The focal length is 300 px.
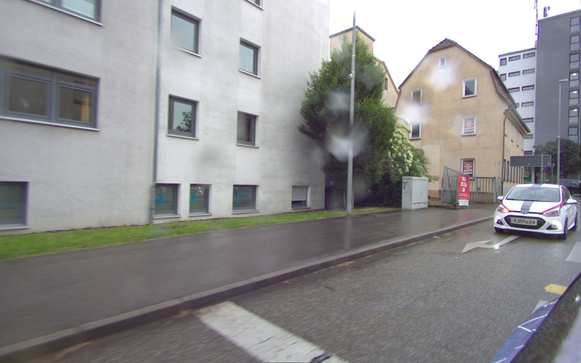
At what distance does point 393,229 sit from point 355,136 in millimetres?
5317

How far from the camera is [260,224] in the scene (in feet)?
28.3

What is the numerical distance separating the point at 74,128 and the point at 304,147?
31.8 ft

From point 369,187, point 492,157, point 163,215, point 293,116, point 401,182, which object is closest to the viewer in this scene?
point 163,215

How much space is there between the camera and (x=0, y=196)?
7407 millimetres

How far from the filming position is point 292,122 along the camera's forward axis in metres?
14.6

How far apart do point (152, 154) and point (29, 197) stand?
3.28 meters

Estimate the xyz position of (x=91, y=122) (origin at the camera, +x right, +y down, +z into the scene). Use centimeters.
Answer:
(-564, -155, 870)

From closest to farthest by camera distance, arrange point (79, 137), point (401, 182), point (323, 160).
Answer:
point (79, 137), point (323, 160), point (401, 182)

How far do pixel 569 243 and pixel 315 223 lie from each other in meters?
6.37

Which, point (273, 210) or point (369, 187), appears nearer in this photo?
point (273, 210)

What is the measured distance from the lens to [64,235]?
697cm

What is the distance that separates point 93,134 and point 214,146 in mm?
4001

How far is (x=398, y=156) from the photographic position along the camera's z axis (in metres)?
15.1

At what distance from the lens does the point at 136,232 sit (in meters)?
7.37

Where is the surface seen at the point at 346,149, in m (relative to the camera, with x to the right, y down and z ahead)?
(2.60, -1.18, 13.09)

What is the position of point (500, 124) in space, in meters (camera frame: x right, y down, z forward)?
(14.92, -3.59, 20.93)

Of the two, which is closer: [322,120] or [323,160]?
[322,120]

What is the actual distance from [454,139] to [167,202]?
2133 cm

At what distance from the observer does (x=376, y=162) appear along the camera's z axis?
1341cm

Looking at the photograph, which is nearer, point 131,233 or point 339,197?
point 131,233

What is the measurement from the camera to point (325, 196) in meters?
16.7

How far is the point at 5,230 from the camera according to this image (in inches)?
285
